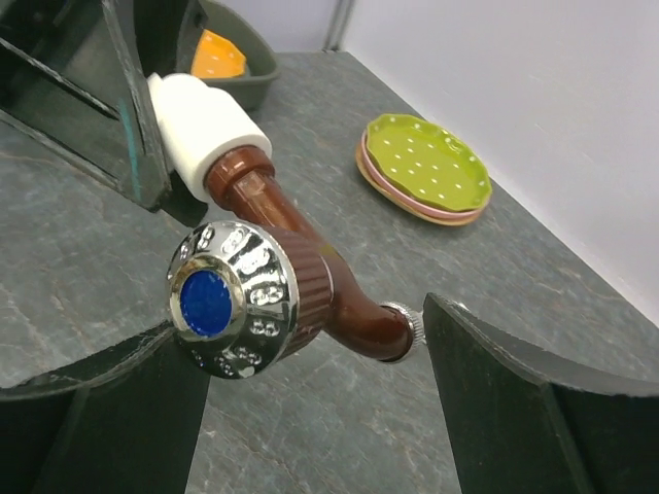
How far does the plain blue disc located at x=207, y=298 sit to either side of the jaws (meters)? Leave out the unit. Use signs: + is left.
+0.027
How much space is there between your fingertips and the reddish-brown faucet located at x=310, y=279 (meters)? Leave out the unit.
0.045
